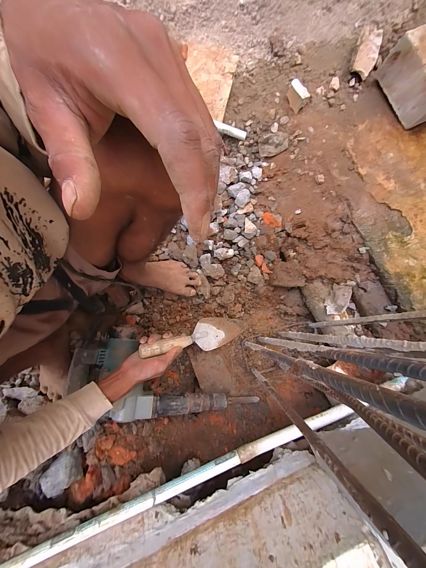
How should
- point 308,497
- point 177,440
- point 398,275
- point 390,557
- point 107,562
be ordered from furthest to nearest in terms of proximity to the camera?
point 177,440, point 398,275, point 107,562, point 308,497, point 390,557

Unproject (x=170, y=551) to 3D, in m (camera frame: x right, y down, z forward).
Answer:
(-0.070, 0.437, 0.337)

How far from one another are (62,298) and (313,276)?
0.642 m

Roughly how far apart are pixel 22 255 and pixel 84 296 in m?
0.261

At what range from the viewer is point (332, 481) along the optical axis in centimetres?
33.1

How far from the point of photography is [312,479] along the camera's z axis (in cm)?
34.9

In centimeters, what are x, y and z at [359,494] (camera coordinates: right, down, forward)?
(10.9, 15.6, 15.3)

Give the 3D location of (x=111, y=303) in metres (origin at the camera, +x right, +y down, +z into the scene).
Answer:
(-0.296, 0.057, 0.599)

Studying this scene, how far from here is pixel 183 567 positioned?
306 mm

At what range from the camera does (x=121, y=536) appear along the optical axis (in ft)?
1.266

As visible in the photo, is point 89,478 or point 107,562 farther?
point 89,478

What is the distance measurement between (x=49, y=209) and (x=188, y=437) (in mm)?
686

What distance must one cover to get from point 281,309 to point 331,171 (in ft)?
1.439

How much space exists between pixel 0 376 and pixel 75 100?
21.61 inches

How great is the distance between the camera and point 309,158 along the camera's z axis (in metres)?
0.617

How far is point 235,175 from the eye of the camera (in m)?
0.650

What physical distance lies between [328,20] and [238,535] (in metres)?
1.225

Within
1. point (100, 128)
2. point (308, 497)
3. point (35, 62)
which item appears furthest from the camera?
point (308, 497)

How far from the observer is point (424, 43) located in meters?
0.524

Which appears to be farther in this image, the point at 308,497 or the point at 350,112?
the point at 350,112

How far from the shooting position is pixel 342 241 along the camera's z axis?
1.934 ft

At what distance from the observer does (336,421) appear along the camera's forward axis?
16.11 inches

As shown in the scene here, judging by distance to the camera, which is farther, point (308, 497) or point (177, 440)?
point (177, 440)
